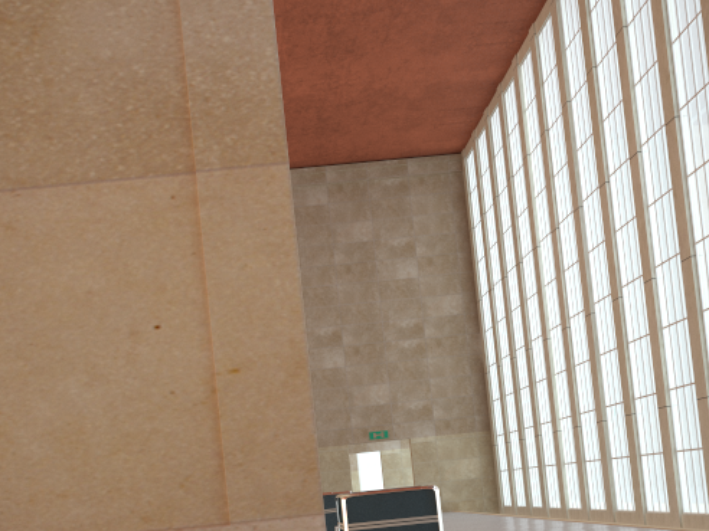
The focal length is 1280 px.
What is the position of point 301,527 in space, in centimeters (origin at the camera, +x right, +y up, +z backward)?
(-30, -151, -723)

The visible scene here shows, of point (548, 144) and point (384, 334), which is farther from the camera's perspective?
point (384, 334)

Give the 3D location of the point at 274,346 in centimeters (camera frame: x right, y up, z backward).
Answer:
(-47, -47, -740)

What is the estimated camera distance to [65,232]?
24.5ft

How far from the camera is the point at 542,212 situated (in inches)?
1893

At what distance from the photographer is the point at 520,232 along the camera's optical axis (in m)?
52.1

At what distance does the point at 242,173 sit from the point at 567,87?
1441 inches

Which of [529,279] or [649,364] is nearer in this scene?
[649,364]

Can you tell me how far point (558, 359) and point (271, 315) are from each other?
134 feet

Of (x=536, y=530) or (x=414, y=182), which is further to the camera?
(x=414, y=182)

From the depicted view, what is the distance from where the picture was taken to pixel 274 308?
744cm

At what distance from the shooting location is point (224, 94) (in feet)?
25.1

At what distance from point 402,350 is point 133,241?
5468 centimetres

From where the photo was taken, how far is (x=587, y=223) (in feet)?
138

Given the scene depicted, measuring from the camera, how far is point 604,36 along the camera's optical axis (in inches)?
1527

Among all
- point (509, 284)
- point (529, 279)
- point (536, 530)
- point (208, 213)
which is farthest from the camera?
point (509, 284)

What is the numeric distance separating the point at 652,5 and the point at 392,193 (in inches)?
1183

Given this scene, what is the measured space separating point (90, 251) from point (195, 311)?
708mm

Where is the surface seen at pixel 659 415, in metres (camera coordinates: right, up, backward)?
(8.41, -4.14, -35.28)

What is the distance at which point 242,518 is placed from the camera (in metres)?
7.21

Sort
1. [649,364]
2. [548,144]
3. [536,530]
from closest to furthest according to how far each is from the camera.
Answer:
[536,530]
[649,364]
[548,144]

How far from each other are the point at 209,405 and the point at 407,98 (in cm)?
4733

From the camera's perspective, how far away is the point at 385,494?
13.4 metres
